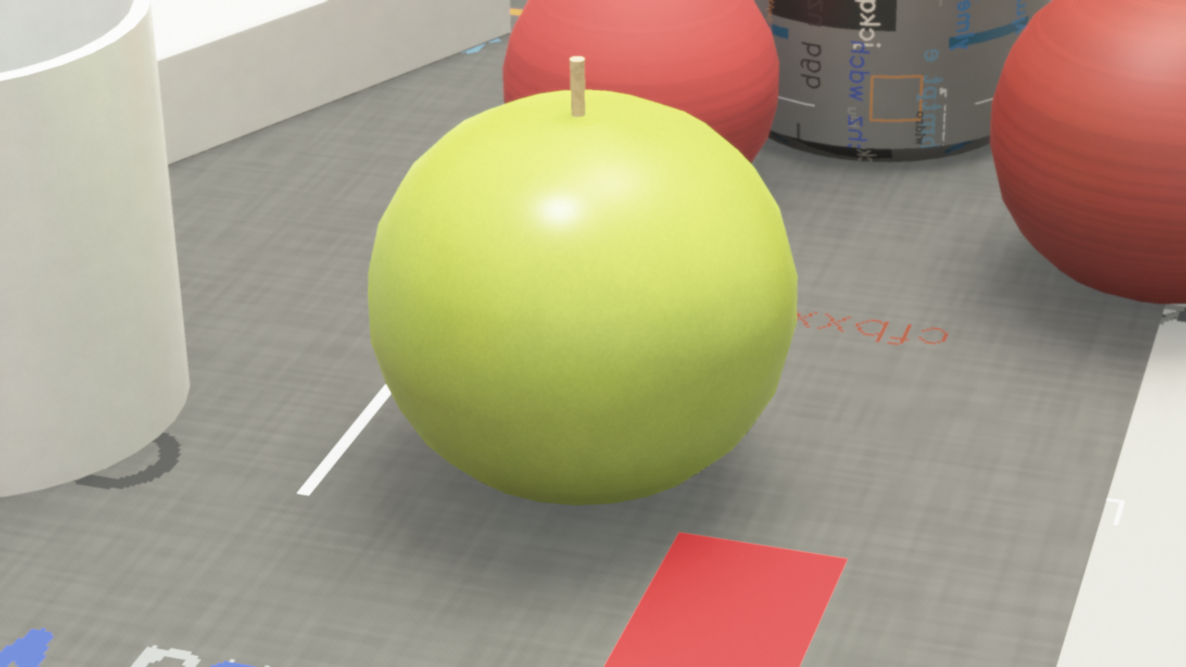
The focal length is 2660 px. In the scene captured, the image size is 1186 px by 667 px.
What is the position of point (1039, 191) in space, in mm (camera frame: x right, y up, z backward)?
(87, 28, -520)

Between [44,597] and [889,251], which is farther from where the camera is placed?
[889,251]

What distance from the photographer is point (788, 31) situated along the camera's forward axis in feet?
1.955

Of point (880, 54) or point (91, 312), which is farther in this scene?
point (880, 54)

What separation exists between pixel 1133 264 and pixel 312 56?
0.215 metres

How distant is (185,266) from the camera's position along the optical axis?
56.7 cm

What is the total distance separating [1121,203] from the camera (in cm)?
50.9

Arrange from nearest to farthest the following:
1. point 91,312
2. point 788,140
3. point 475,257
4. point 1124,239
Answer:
point 475,257, point 91,312, point 1124,239, point 788,140

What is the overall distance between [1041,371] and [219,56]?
0.689ft

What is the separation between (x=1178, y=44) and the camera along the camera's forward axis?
1.657 ft

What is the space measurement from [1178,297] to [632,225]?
14.0cm

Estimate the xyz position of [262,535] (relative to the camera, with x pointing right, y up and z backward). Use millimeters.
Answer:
(-58, -36, -470)

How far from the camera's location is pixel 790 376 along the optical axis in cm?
51.9

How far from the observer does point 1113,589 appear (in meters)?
0.450

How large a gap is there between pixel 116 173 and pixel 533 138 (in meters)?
0.078

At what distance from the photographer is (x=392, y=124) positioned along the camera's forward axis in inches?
24.90

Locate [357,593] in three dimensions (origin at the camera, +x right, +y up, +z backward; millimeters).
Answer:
(-40, -44, -453)

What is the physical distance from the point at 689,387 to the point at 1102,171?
111 mm

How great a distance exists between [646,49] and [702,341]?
12.5 cm

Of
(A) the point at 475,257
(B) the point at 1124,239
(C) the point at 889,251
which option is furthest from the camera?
(C) the point at 889,251

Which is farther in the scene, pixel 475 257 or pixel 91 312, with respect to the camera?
pixel 91 312

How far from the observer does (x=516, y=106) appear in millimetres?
465

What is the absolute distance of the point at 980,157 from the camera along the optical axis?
1.999ft
